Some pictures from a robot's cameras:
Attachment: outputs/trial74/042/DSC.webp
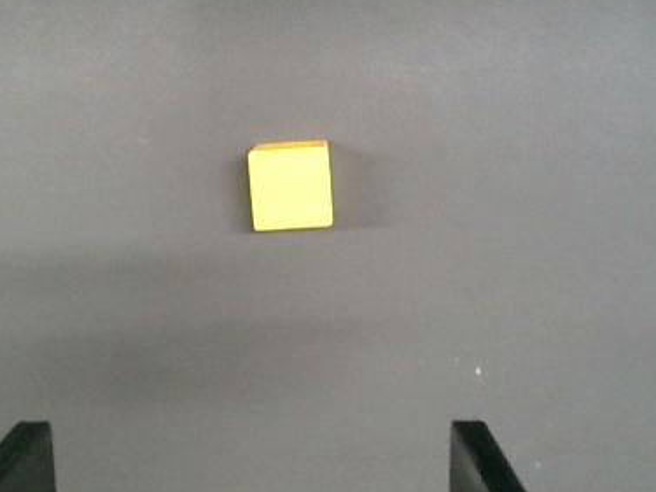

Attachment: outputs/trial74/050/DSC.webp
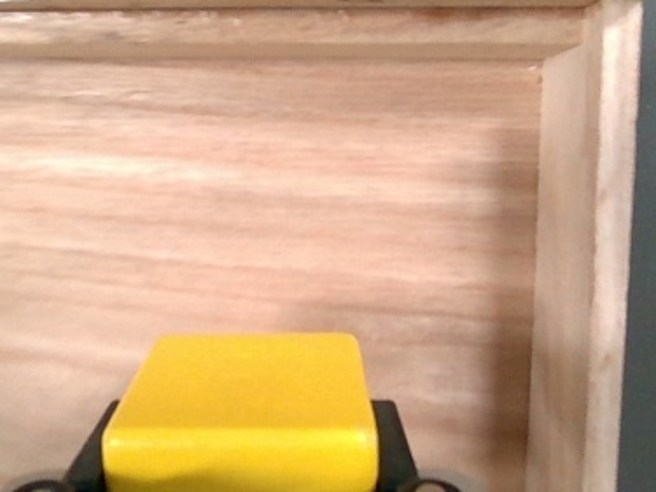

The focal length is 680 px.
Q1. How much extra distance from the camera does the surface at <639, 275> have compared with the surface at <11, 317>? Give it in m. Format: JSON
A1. {"result_m": 0.103}

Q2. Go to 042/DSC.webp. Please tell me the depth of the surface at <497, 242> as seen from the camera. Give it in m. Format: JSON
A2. {"result_m": 0.473}

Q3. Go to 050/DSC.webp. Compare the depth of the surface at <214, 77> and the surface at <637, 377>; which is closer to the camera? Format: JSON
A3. {"result": "surface at <214, 77>"}

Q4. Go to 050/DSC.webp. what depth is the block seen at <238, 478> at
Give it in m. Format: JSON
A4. {"result_m": 0.115}

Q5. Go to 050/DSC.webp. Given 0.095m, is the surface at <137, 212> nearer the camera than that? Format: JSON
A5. {"result": false}

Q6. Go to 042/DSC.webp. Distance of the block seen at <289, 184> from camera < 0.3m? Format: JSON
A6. {"result": false}

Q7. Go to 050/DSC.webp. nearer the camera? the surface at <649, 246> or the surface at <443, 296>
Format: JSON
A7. {"result": "surface at <443, 296>"}

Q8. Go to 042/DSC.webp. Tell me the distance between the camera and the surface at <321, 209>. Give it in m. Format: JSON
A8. {"result_m": 0.418}

